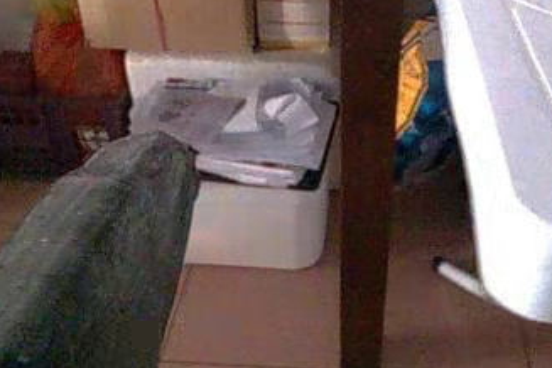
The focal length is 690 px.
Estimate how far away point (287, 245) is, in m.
1.10
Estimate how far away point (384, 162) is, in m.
0.76
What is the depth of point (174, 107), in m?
1.10
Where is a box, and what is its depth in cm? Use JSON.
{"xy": [154, 17], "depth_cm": 114.8}
